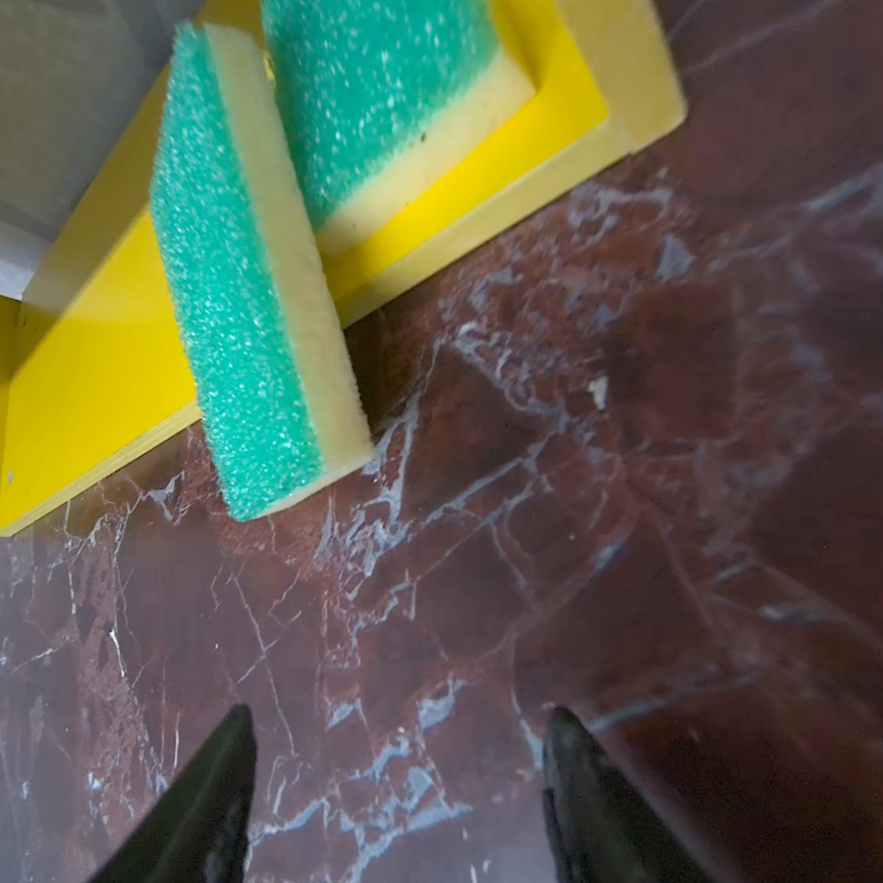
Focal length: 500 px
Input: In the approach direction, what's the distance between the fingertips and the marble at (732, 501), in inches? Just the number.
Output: 0.7
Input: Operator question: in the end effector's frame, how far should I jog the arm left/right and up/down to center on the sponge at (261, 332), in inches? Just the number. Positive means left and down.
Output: 1.4, -2.2
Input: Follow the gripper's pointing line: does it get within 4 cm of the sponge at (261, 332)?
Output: No.
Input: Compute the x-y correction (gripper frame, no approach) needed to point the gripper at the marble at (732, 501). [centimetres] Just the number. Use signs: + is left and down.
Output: -6.2, -3.8
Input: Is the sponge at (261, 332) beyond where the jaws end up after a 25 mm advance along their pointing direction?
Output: Yes.
